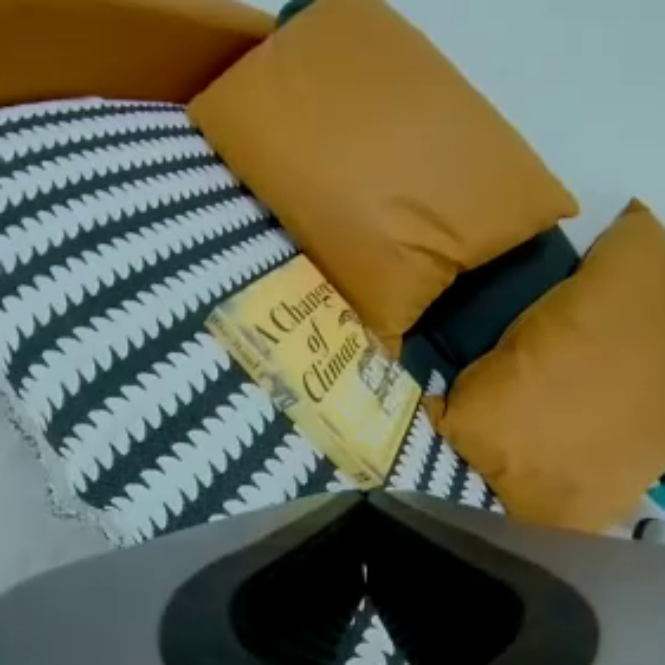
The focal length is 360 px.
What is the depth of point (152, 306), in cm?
30.3
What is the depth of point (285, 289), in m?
0.376
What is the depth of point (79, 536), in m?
0.238
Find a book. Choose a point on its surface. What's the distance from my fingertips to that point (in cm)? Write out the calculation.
Where the fingertips would meet: pixel (381, 483), depth ≈ 11.0 cm
Book: pixel (320, 363), depth ≈ 36.0 cm
Forward = object depth - fingertip depth = 36.0 - 11.0 = 25.0 cm
Right of the fingertips ≈ -4.5 cm
Down from the fingertips ≈ -0.8 cm
Total distance = √(forward² + right² + down²) = √(25.0² + (-4.5)² + (-0.8)²) = 25.4 cm
